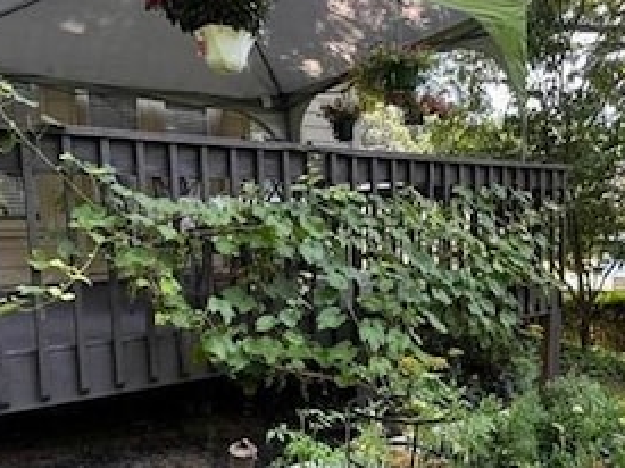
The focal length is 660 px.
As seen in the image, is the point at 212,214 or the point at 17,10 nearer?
the point at 212,214

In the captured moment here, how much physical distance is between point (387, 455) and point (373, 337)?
26.3 inches

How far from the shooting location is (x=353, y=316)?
3.14 m

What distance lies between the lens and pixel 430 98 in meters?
5.33

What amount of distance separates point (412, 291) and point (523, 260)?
1.08 m

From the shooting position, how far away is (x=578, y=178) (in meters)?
6.54

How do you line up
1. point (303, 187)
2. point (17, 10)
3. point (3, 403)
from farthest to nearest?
point (17, 10), point (303, 187), point (3, 403)

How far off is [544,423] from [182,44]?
14.0 feet

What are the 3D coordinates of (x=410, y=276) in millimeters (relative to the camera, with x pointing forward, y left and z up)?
(3235, -498, -220)

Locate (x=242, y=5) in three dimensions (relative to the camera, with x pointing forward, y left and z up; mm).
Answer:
(3532, 335, 1143)

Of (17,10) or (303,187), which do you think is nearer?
(303,187)

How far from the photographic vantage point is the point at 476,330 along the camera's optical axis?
350 cm

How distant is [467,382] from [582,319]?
12.7 feet

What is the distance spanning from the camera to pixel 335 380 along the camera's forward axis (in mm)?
3001

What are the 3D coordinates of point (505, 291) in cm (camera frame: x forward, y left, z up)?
(378, -115, -35)

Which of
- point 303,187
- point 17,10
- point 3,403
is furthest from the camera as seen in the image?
point 17,10

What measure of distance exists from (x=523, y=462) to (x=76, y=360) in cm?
191

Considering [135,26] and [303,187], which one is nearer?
[303,187]

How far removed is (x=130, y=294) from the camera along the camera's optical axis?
275 cm

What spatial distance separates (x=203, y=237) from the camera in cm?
286

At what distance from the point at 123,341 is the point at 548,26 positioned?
577cm

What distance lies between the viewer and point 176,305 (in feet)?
8.80

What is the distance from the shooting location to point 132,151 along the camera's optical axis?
292cm
